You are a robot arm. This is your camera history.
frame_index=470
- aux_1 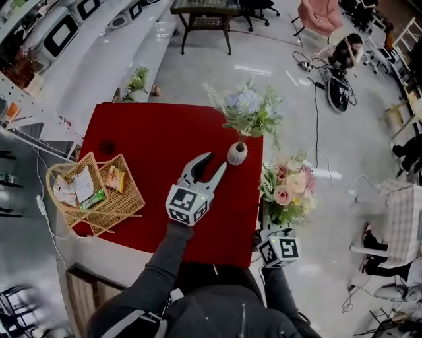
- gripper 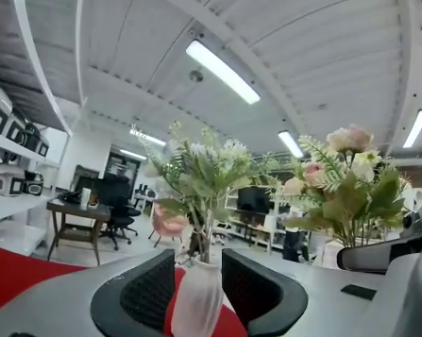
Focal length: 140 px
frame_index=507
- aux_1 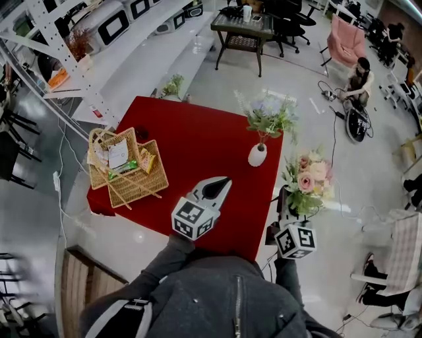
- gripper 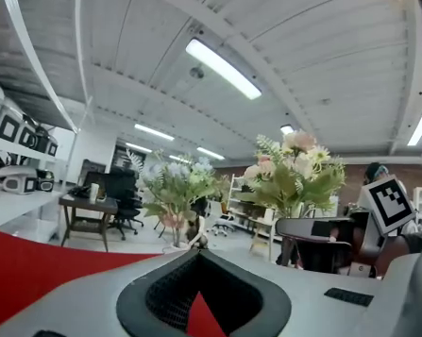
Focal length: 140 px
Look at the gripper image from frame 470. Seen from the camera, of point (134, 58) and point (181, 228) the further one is point (181, 228).
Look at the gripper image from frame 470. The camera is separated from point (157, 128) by 4.0m.
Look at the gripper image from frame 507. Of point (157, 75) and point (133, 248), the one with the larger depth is point (157, 75).
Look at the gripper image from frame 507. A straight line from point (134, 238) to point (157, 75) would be 2.9m long.
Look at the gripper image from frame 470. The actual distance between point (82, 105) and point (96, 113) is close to 2.6m.
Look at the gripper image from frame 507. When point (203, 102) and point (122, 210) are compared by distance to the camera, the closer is point (122, 210).
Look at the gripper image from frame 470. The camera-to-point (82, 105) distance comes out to 1.3m.
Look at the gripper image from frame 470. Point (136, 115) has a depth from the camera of 3.4m.
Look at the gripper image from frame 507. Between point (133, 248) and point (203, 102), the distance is 3.0m.
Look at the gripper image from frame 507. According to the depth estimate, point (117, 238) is 1.7m from the camera.
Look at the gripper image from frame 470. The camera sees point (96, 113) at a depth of 3.2m.
